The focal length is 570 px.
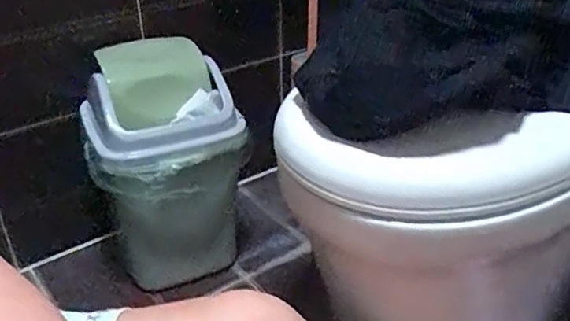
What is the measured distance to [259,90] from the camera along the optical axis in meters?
1.215

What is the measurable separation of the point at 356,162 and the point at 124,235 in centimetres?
61.8

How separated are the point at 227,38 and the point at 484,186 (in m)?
0.765

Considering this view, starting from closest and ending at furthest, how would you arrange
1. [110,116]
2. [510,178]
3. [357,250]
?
[510,178], [357,250], [110,116]

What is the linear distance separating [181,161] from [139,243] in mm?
250

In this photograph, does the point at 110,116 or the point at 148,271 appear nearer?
the point at 110,116

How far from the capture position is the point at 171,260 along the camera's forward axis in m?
1.010

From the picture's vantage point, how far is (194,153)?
0.873 m

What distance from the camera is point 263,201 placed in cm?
122.3

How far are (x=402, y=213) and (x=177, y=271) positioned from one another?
1.933 feet

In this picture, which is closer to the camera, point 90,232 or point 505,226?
point 505,226

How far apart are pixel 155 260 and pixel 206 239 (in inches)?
4.38

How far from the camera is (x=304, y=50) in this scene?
121.4 centimetres

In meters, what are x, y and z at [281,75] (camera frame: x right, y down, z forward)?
(-0.008, -0.183, 1.223)

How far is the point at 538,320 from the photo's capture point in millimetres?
799

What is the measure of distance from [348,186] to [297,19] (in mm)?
714

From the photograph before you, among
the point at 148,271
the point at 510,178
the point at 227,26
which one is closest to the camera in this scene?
the point at 510,178

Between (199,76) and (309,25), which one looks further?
(309,25)

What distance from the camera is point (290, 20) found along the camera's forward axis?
3.902 feet

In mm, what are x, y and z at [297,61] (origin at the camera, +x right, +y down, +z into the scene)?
(28, -212, 1225)

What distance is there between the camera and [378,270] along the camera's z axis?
615mm

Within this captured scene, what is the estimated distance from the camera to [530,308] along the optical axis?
0.764m

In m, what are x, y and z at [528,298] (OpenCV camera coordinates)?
(0.316, 0.179, 0.738)
